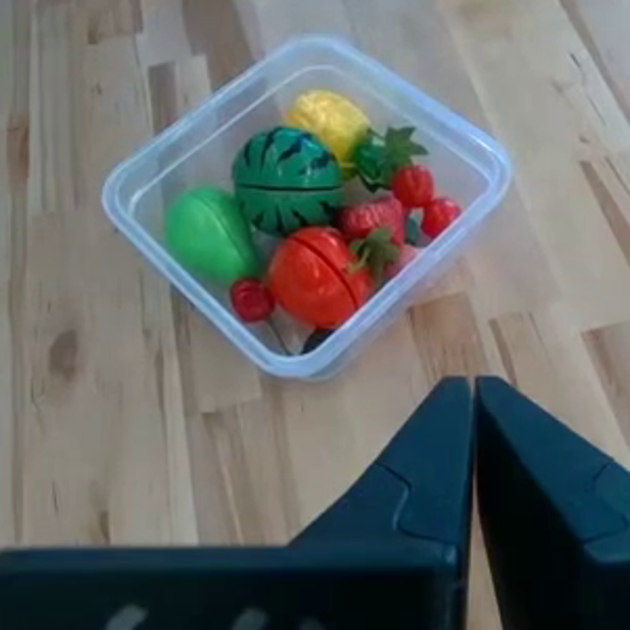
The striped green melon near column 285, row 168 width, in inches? 2
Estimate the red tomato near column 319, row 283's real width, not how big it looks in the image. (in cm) 5
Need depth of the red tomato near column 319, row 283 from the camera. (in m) 0.35
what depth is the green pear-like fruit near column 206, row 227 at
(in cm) 37
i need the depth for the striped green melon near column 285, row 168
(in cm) 37
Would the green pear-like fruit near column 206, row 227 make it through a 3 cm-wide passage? no
